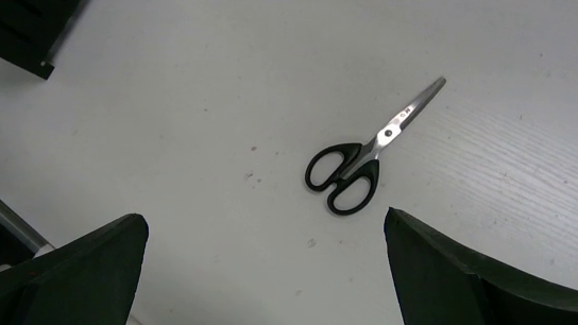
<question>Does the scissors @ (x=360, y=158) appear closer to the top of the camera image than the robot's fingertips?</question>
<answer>yes</answer>
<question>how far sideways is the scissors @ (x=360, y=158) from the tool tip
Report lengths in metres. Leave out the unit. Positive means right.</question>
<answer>0.080</answer>
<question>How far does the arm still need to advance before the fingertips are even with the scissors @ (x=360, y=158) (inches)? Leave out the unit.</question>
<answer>6.7</answer>
